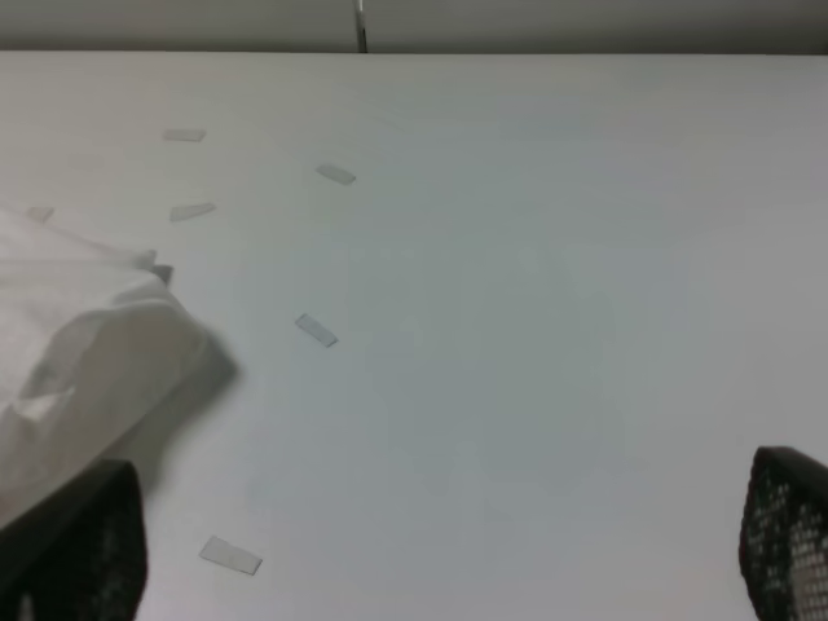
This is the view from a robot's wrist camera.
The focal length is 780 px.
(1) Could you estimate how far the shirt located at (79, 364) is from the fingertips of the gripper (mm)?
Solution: 285 mm
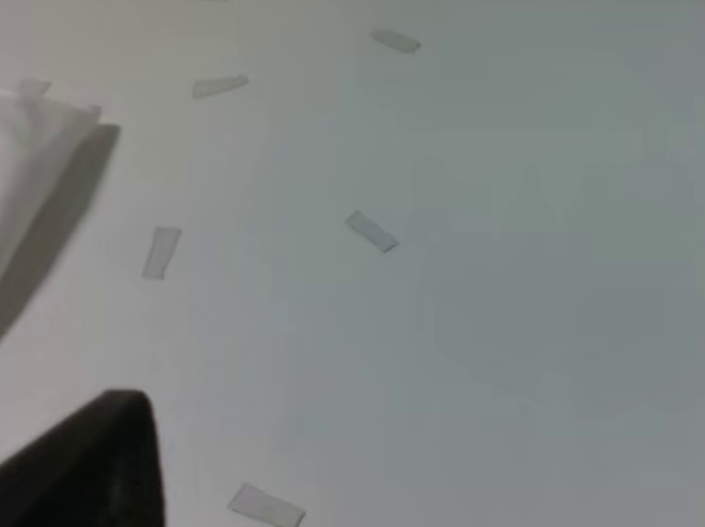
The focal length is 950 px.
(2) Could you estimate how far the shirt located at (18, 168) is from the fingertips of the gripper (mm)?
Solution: 438 mm
